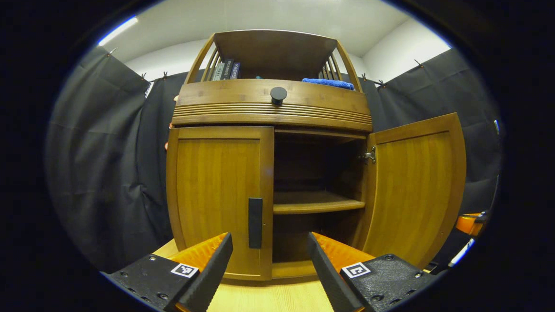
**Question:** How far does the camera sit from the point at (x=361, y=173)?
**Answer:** The distance from the camera to the point at (x=361, y=173) is 15.9 in.

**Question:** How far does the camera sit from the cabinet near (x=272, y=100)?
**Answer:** The distance from the camera to the cabinet near (x=272, y=100) is 13.6 in.

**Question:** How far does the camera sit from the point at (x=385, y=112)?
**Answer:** The distance from the camera to the point at (x=385, y=112) is 35.5 in.

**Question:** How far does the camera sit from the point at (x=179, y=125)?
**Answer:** The distance from the camera to the point at (x=179, y=125) is 13.1 in.

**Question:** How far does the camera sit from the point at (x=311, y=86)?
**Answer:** The distance from the camera to the point at (x=311, y=86) is 14.6 in.

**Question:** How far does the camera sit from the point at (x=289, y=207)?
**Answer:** The distance from the camera to the point at (x=289, y=207) is 14.5 in.

